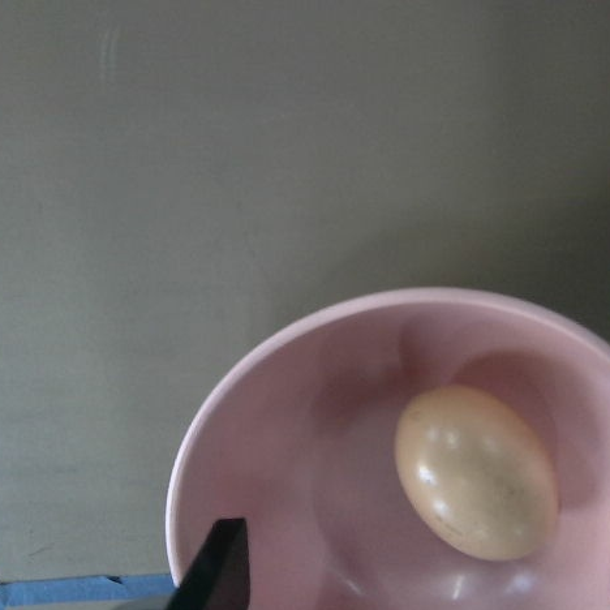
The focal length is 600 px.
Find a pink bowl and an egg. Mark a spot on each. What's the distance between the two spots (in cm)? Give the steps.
Pink bowl: at (287, 449), depth ≈ 18.8 cm
Egg: at (475, 465), depth ≈ 17.0 cm
Offset in the image plane ≈ 5.6 cm
Depth offset = 18.8 - 17.0 = 1.8 cm
Straight-line distance = sqrt(offset in the image plane^2 + depth offset^2) = sqrt(5.6^2 + 1.8^2) = 5.9 cm
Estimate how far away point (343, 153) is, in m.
0.184
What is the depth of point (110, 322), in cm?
19.9
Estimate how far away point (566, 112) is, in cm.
18.1
